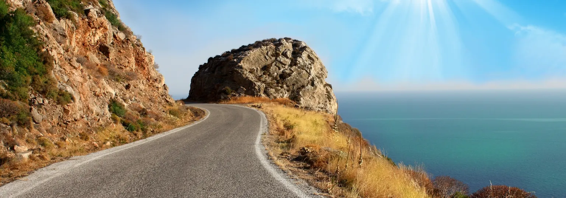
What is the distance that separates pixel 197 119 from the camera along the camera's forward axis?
1669 cm

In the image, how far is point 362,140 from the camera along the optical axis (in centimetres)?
1543

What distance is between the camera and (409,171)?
8.19 m

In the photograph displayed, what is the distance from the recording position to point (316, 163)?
18.5 feet

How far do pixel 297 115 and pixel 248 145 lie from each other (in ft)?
44.1

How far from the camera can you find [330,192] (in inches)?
154

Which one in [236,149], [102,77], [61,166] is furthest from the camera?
[102,77]

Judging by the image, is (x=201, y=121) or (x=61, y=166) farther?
(x=201, y=121)

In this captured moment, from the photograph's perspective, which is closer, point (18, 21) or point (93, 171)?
point (93, 171)

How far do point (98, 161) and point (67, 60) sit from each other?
637 cm

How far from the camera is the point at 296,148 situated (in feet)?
25.6

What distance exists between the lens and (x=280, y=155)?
6.87 metres

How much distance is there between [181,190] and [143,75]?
646 inches

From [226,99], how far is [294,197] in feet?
119

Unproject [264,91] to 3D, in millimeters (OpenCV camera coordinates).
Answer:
(-2804, -1083, 40594)

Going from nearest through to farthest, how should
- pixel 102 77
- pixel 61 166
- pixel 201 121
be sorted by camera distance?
pixel 61 166 < pixel 102 77 < pixel 201 121

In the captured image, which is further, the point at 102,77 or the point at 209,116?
the point at 209,116

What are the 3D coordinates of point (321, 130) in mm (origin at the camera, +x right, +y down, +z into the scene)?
(2102, 1683, 14562)

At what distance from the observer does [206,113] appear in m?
20.0

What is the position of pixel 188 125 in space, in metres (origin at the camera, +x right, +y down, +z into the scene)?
(-4.82, 1.34, 13.69)

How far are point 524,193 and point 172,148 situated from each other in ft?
42.2

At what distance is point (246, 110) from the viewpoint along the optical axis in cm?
2286

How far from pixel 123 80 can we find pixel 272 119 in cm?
859
